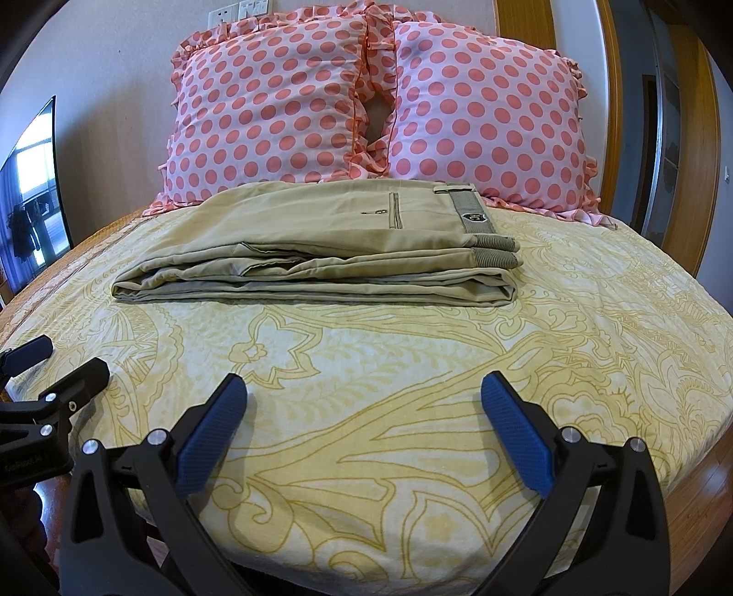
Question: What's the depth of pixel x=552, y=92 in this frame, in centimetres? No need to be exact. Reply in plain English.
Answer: In this image, the depth of pixel x=552, y=92 is roughly 31 cm.

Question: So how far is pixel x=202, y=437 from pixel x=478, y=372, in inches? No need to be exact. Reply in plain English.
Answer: As the crow flies, pixel x=202, y=437 to pixel x=478, y=372 is 5 in.

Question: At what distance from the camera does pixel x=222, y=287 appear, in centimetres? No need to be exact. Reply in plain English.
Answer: Pixel x=222, y=287 lies at roughly 17 cm from the camera.

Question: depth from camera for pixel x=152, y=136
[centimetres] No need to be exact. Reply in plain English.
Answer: In camera coordinates, pixel x=152, y=136 has a depth of 48 cm.

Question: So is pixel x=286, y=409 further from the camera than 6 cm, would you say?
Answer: yep

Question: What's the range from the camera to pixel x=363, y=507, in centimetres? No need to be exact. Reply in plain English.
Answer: Looking through the camera, pixel x=363, y=507 is about 7 cm away.

